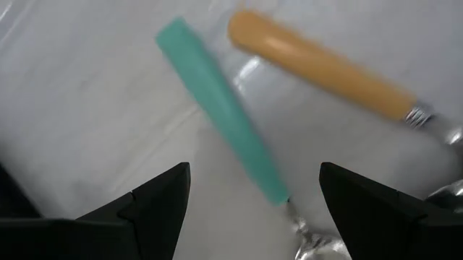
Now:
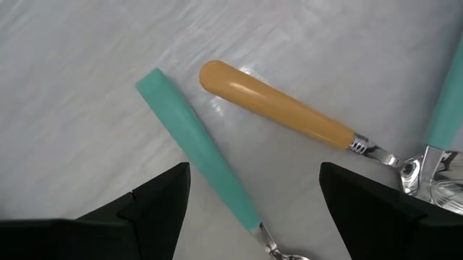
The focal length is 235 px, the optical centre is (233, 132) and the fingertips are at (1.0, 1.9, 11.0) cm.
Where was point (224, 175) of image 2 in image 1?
[252, 144]
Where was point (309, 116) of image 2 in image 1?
[358, 79]
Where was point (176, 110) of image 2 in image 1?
[201, 67]
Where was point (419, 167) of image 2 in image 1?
out of view
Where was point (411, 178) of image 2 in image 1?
out of view
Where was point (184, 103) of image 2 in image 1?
[210, 61]
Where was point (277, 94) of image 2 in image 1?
[319, 54]
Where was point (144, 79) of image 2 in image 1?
[165, 30]
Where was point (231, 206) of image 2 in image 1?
[257, 177]
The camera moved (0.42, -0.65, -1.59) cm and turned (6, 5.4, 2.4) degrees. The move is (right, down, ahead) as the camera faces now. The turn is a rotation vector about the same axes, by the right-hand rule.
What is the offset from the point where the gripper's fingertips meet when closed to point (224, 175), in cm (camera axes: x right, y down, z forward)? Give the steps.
Same point in image 1: (252, 144)
Lens distortion: small
Without the rotation = (252, 144) rotated by (-6, -5.4, -2.4) degrees = (231, 168)
Parallax in x = 231 − 224 = 7 px, too small to triangulate
Depth ≈ 14.1 cm
Right of the camera = (x − centre x) × depth / focal length = (224 − 233) × 14.1 / 235 = -0.5 cm
Down from the camera = (y − centre y) × depth / focal length = (175 − 132) × 14.1 / 235 = 2.6 cm
Offset = (right, down, depth) − fingertips = (-0.5, 2.6, 14.1) − (1.0, 1.9, 11.0) = (-1.5, 0.7, 3.1) cm
Between the fingers? no
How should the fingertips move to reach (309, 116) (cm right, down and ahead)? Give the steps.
Same point in image 1: (358, 79)
Lens distortion: small
Without the rotation = (358, 79) rotated by (-6, -5.4, -2.4) degrees = (327, 102)
Parallax in x = 327 − 309 = 18 px
Pixels from centre = 327 − 233 = 94 px
Depth = (focal length × move right − pixels from centre × move ahead) / parallax = (235 × 0.42 − 94 × (-1.59)) / 18 = (98.7 − (-149.46)) / 18 = 248.16 / 18 = 13.8 cm
Right of the camera = (x − centre x) × depth / focal length = (309 − 233) × 13.8 / 235 = 4.5 cm
Down from the camera = (y − centre y) × depth / focal length = (116 − 132) × 13.8 / 235 = -0.9 cm
Offset = (right, down, depth) − fingertips = (4.5, -0.9, 13.8) − (1.0, 1.9, 11.0) = (3.5, -2.8, 2.8) cm
Between the fingers? no
